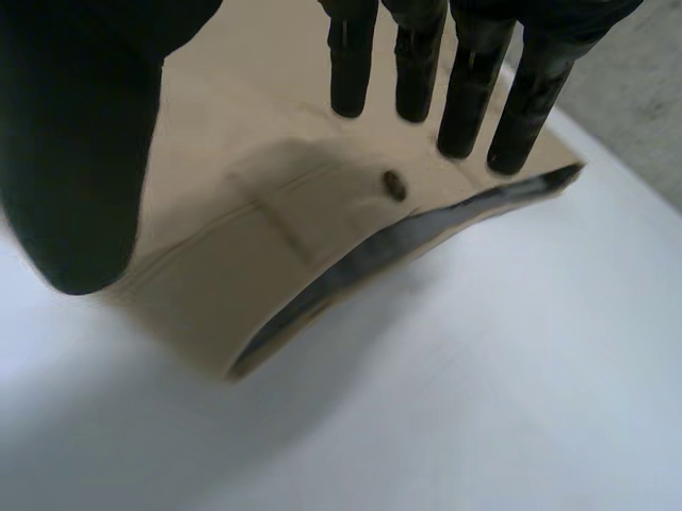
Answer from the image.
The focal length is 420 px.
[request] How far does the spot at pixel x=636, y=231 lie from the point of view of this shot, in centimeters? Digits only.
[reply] 41.3
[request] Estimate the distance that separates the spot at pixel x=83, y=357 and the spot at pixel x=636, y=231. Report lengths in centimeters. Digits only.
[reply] 47.4
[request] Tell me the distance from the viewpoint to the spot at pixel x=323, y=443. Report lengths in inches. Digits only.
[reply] 5.5
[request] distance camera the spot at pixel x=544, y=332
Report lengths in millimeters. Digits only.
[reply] 230
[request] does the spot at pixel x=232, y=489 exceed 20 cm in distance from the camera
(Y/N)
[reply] N
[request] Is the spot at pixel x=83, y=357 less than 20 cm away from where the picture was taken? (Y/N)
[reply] Y
